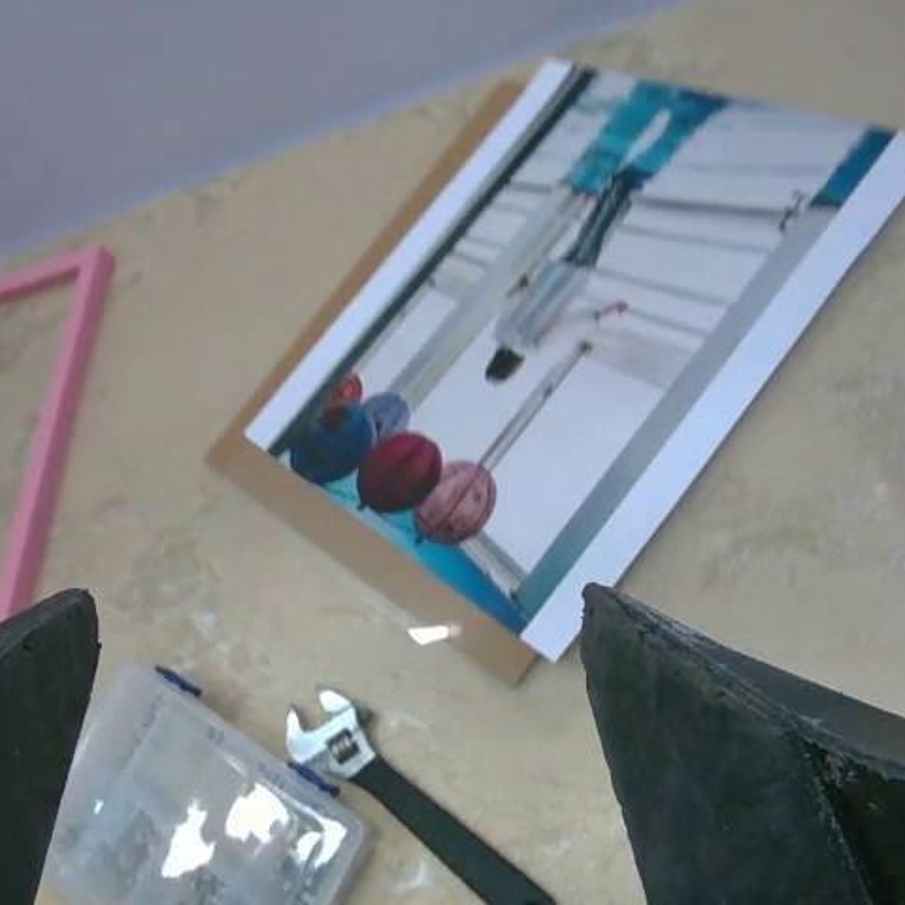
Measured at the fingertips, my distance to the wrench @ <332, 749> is 36.3 centimeters.
